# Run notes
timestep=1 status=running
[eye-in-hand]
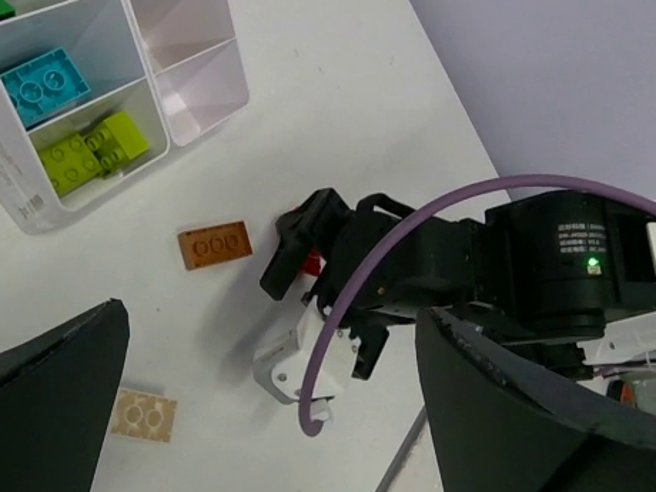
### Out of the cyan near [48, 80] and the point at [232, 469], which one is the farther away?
point at [232, 469]

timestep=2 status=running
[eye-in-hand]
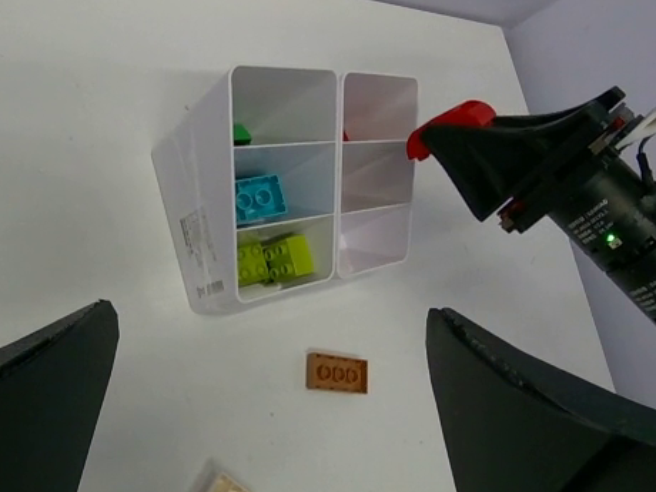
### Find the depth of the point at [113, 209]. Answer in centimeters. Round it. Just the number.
41

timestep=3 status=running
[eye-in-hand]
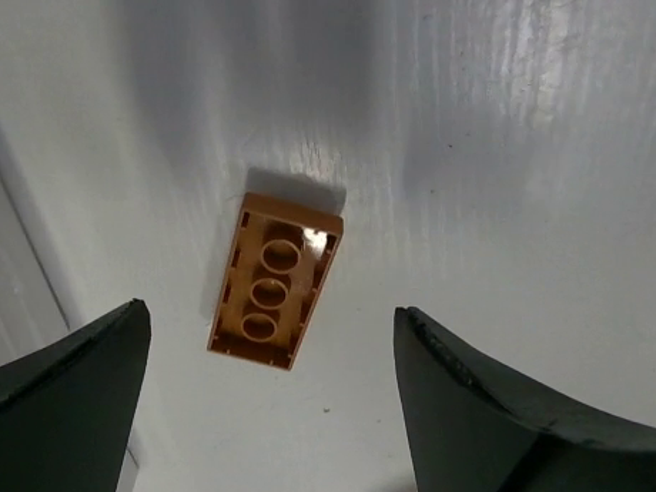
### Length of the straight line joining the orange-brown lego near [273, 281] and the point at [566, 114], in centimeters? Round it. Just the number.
10

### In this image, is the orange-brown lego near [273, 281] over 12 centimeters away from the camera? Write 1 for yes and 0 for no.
1

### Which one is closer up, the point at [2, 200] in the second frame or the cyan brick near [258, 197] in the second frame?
point at [2, 200] in the second frame

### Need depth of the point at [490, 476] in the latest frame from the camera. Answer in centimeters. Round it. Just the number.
8

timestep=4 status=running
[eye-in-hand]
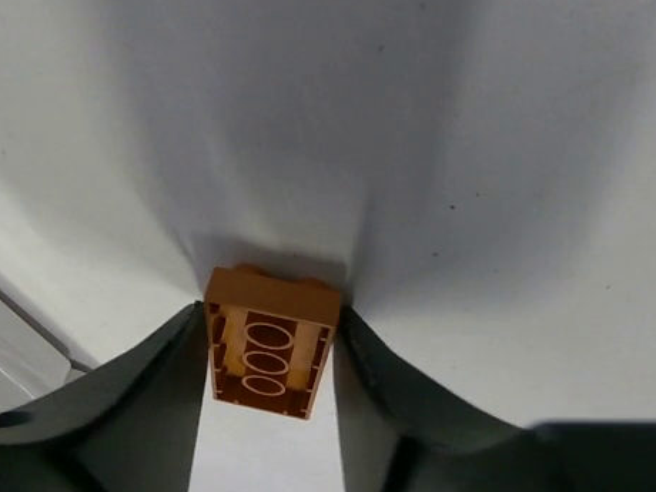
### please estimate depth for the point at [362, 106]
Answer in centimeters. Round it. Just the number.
9

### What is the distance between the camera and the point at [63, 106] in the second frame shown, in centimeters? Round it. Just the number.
40

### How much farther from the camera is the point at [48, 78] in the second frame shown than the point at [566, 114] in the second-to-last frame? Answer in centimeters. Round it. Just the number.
25

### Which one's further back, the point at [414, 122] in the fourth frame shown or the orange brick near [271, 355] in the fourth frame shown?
orange brick near [271, 355] in the fourth frame shown

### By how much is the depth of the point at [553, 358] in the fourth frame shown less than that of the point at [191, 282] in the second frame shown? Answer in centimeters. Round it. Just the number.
28

